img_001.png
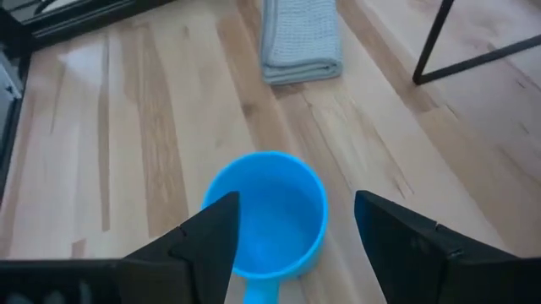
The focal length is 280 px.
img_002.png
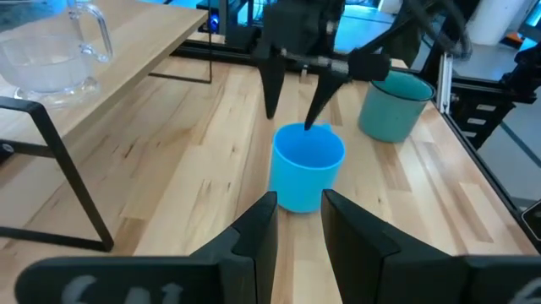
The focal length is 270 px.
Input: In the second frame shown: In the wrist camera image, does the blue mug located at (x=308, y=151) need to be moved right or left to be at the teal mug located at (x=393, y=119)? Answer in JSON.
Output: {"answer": "right"}
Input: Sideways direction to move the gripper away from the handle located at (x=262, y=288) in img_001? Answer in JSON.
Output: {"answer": "right"}
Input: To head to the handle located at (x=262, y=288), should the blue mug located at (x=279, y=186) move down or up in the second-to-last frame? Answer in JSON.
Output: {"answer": "down"}
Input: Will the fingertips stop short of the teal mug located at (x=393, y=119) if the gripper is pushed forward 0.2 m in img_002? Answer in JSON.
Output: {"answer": true}
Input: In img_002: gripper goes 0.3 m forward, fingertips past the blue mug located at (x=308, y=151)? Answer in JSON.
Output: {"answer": true}
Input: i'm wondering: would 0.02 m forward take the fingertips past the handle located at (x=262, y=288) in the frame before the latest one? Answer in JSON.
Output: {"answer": false}
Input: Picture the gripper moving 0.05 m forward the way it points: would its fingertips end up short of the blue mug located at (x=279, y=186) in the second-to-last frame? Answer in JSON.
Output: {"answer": true}
